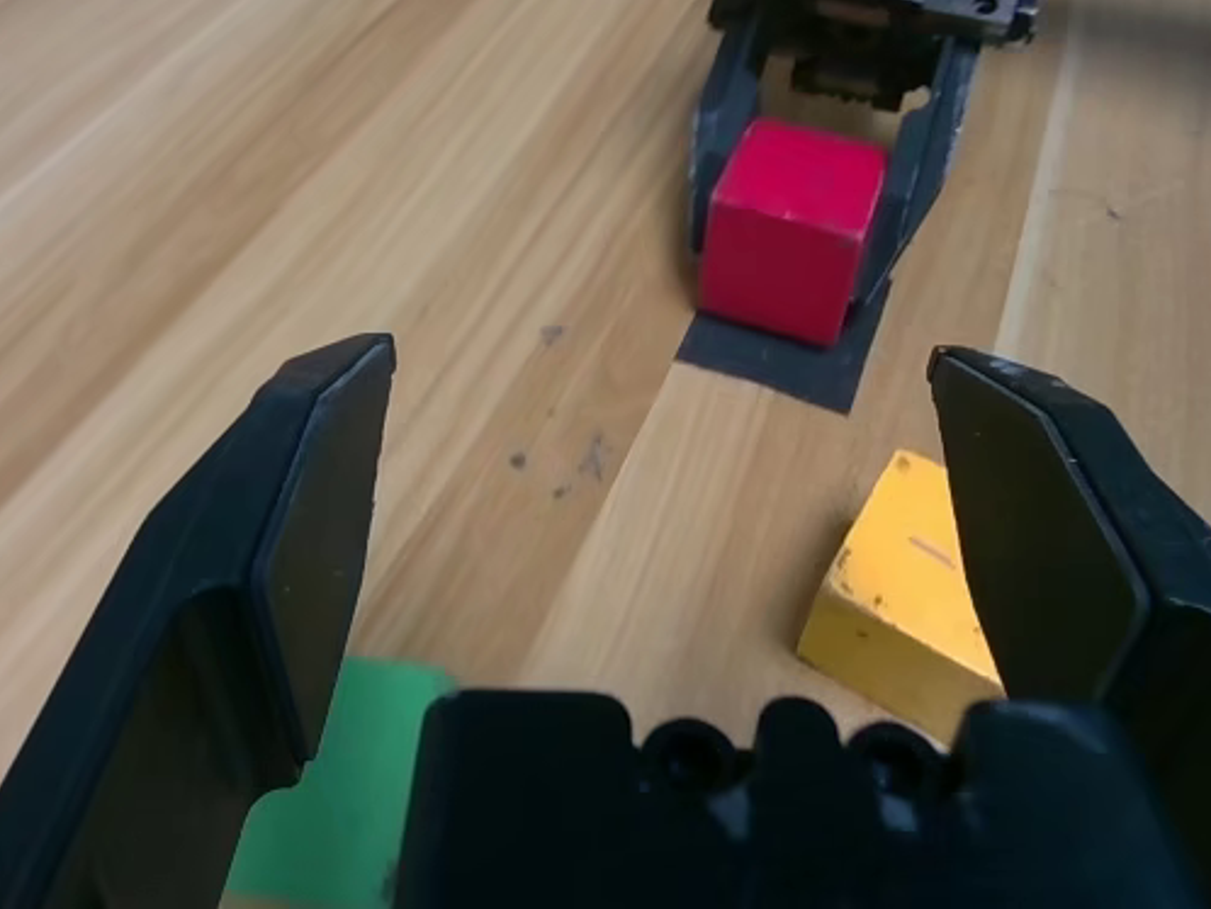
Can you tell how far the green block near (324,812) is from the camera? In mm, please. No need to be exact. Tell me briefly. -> I'd say 154 mm.
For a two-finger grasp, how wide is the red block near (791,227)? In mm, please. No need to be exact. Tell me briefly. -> About 40 mm.
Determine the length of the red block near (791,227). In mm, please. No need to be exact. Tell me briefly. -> I'd say 56 mm.
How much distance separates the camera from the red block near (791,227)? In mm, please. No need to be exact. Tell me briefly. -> It's roughly 241 mm from the lens.
